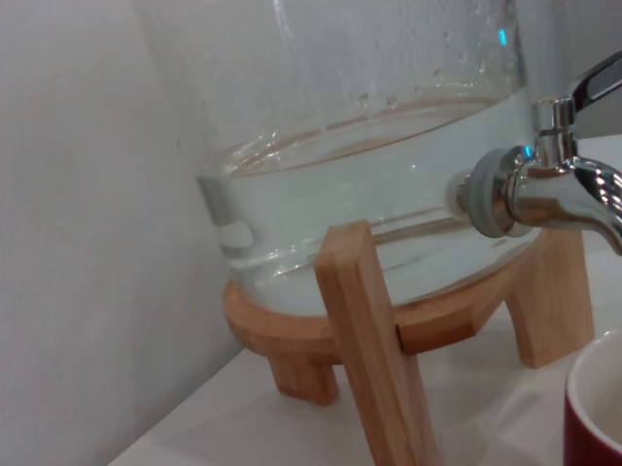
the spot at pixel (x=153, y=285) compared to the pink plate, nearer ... not in this picture
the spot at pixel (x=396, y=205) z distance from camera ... 21.6 cm
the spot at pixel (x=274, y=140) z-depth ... 21.8 cm
